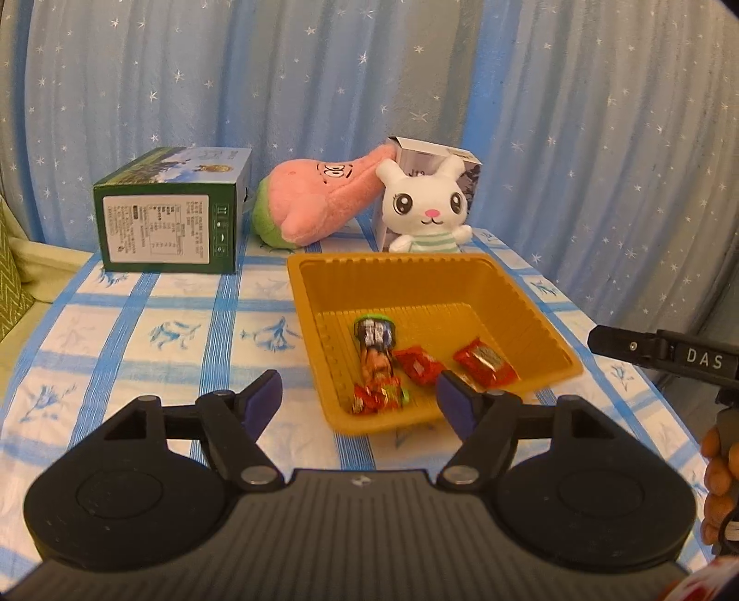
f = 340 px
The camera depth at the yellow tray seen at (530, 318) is 37 centimeters.
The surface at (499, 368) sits 34 centimeters from the camera.
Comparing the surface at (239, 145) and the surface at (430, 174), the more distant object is the surface at (239, 145).
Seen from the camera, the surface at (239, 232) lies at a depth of 47 centimeters.
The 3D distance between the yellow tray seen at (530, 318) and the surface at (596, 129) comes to 61 centimeters.
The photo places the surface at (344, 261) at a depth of 38 centimeters.
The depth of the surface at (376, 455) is 26 centimeters.
